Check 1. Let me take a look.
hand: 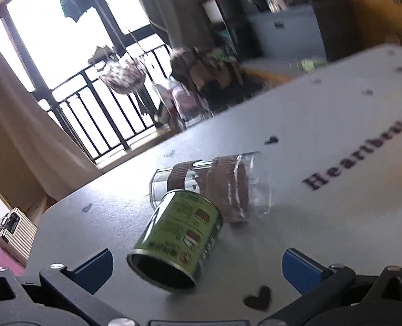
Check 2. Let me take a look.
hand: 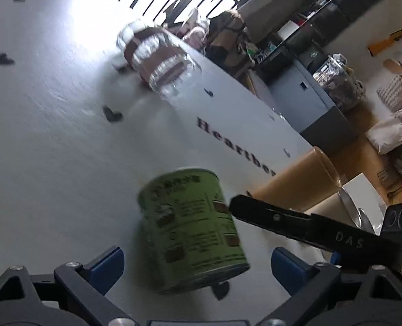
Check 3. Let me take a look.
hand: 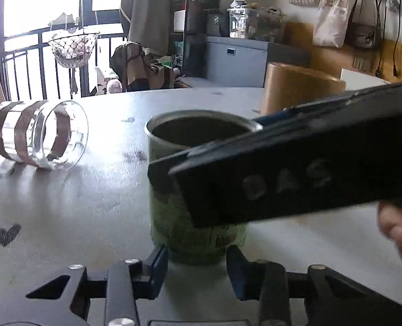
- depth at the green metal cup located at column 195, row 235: 5 in
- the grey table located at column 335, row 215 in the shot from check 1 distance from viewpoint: 10 in
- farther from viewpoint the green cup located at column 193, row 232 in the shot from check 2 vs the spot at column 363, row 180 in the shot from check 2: the spot at column 363, row 180 in the shot from check 2
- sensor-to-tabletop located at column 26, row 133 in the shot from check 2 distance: 8 in
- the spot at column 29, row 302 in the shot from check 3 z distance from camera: 2 in
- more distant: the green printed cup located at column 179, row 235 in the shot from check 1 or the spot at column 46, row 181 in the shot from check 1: the spot at column 46, row 181 in the shot from check 1
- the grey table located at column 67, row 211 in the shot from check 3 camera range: 8 in
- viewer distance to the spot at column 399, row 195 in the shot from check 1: 9 in
